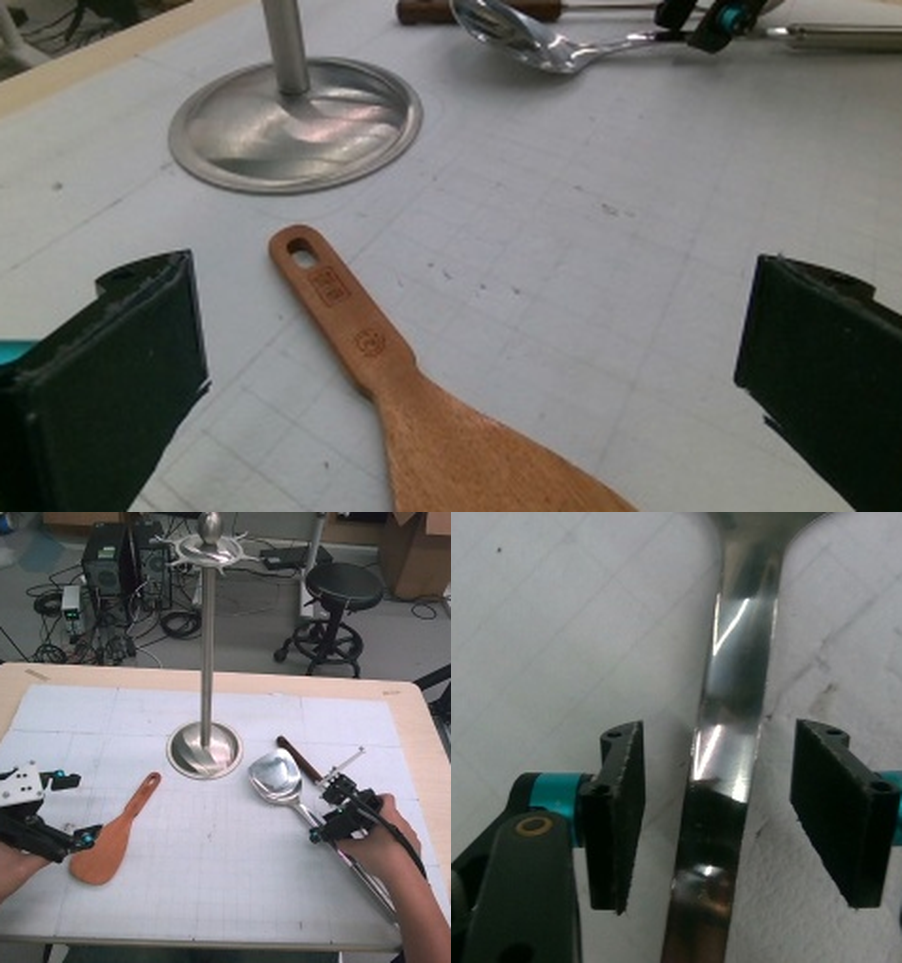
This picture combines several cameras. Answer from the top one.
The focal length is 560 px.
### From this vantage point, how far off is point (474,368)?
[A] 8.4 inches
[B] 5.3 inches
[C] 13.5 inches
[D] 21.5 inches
[A]

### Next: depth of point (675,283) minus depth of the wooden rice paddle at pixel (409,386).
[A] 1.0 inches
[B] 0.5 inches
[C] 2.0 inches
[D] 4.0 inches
[C]

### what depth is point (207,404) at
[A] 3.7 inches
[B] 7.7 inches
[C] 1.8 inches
[B]

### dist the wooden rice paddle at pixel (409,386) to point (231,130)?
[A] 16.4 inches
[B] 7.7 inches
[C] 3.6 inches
[B]

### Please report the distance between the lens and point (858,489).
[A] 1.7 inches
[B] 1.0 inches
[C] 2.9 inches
[C]

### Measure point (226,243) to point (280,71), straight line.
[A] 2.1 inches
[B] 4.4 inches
[B]

